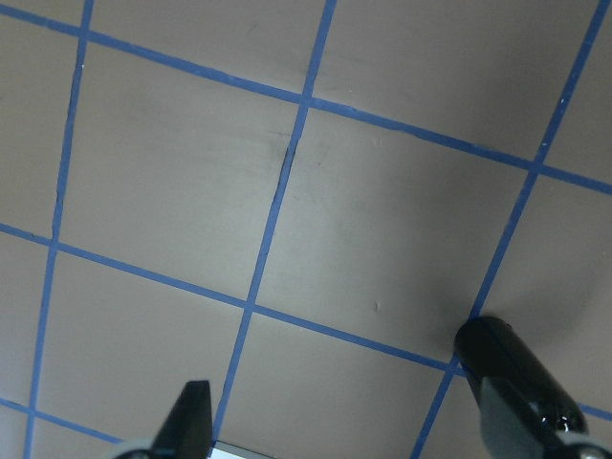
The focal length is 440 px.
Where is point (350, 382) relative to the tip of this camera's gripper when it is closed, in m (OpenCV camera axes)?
(0.035, 0.123, 0.361)

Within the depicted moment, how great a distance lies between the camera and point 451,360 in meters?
0.502

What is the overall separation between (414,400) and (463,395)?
56mm

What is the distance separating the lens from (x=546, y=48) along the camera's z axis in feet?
1.372

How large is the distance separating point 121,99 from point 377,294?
0.348m

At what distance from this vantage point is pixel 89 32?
1.511 feet

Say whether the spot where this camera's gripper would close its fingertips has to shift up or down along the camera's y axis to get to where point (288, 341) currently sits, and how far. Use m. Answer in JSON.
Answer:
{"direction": "down", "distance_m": 0.074}

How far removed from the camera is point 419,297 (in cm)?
48.9

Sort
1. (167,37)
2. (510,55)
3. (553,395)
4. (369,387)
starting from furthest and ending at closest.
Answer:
1. (369,387)
2. (167,37)
3. (510,55)
4. (553,395)

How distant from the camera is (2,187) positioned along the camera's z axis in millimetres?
512

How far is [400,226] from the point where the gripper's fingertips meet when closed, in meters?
0.329

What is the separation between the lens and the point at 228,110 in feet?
1.522

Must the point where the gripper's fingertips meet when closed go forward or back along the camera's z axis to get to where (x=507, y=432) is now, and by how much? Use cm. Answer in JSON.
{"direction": "back", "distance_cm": 3.4}

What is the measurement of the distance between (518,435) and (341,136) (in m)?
0.372

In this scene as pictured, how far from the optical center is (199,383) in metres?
0.142

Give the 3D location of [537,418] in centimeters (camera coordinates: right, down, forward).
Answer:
(6.1, 5.1, 11.9)

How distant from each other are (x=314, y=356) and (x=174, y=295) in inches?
7.03

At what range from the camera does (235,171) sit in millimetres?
478

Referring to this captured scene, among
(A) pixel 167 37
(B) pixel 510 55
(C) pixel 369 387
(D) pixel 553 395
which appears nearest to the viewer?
(D) pixel 553 395

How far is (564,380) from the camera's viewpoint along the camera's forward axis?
0.494 m

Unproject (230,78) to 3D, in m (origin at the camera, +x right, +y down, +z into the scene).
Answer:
(-0.082, -0.155, 0.456)

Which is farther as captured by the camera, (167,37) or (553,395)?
(167,37)

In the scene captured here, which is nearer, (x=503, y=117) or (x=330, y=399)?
(x=503, y=117)

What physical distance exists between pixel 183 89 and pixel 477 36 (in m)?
0.299

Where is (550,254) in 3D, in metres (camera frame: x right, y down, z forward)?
(0.251, 0.027, 0.463)

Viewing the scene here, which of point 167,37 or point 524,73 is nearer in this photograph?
point 524,73

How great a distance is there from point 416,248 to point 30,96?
45.3cm
